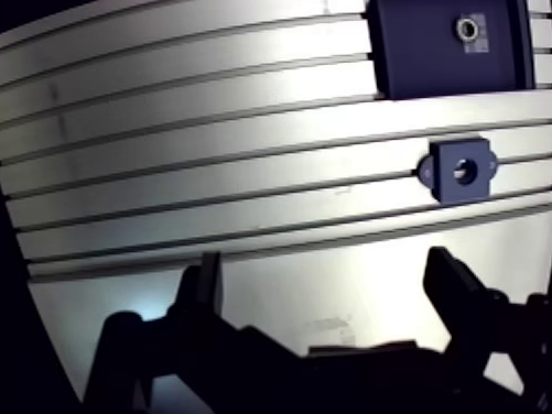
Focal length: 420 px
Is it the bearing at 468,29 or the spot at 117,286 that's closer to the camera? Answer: The bearing at 468,29
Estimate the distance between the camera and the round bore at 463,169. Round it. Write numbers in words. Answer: Fifty-two centimetres
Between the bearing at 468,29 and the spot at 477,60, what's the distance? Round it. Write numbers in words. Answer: Four centimetres
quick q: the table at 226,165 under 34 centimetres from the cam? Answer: No
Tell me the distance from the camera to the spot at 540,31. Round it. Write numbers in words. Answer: Forty-six centimetres
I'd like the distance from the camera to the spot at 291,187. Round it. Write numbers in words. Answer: Fifty-two centimetres
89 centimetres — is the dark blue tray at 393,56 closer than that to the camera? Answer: Yes
